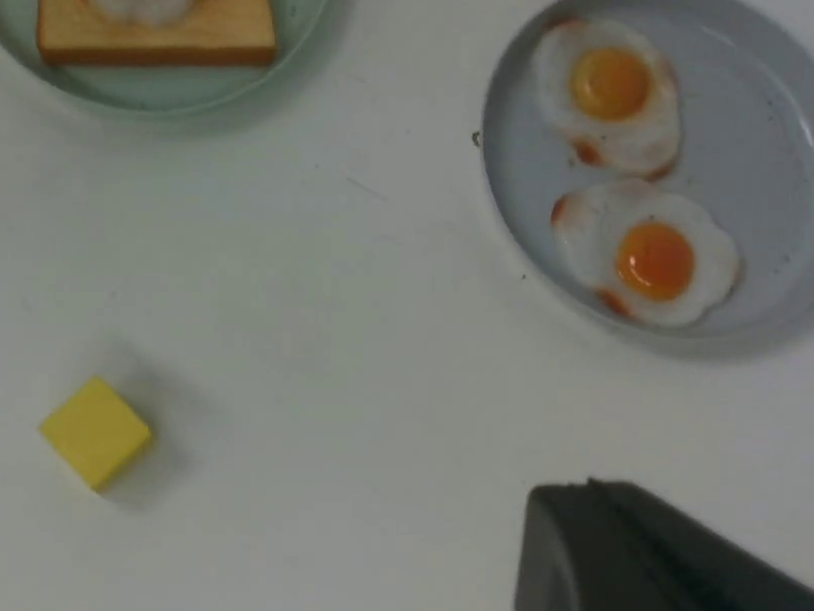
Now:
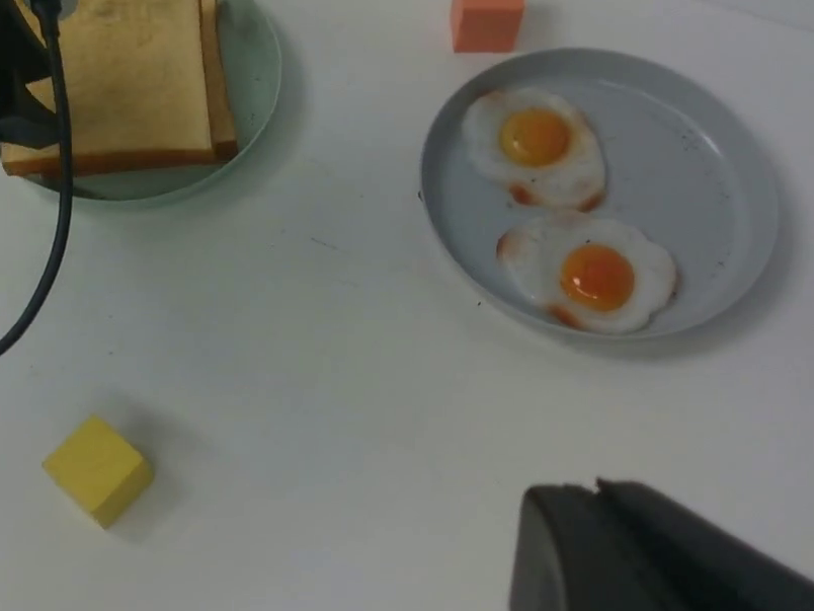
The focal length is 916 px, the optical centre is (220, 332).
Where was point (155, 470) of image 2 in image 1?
[156, 433]
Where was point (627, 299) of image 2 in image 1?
[683, 290]
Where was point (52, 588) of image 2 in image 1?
[37, 551]
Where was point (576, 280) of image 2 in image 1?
[632, 261]
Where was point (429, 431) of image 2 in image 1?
[455, 414]
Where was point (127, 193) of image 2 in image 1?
[143, 98]
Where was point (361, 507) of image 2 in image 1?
[374, 491]
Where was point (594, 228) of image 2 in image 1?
[660, 203]
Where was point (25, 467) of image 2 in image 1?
[12, 414]
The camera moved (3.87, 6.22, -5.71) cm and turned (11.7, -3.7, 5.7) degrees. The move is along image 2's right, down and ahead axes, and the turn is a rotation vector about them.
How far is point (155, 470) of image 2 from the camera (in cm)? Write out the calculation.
Match in image 1: (156, 433)
Lens distortion: small
With the camera's turn undone = (156, 433) rotated by (-11.7, 3.7, -5.7) degrees = (234, 632)
Shift in y = 632 - 470 = 162 px
Pixels from centre = 632 - 332 = 300 px
Depth = (focal length * move down - pixels from centre * move ahead) / shift = (916 * 6.22 - 300 * (-5.71)) / 162 = (5697.52 - (-1713)) / 162 = 7410.52 / 162 = 45.7 cm
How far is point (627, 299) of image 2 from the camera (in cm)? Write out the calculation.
Match in image 1: (683, 290)
Lens distortion: small
With the camera's turn undone = (683, 290) rotated by (-11.7, 3.7, -5.7) degrees = (766, 429)
Shift in x = 766 - 627 = 139 px
Pixels from centre = 766 - 220 = 546 px
Depth = (focal length * move right - pixels from centre * move ahead) / shift = (916 * 3.87 - 546 * (-5.71)) / 139 = (3544.92 - (-3117.66)) / 139 = 6662.58 / 139 = 47.9 cm
